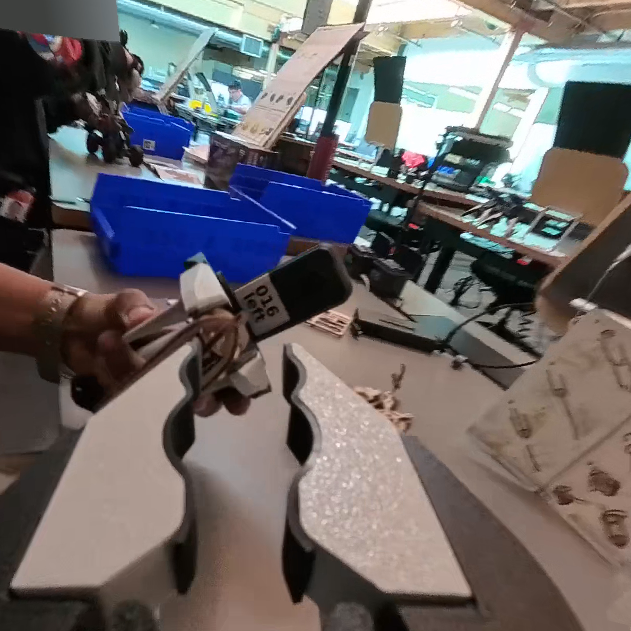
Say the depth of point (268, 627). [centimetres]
22.4
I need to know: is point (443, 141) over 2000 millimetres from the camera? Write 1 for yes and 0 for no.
1
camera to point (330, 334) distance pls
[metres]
0.646
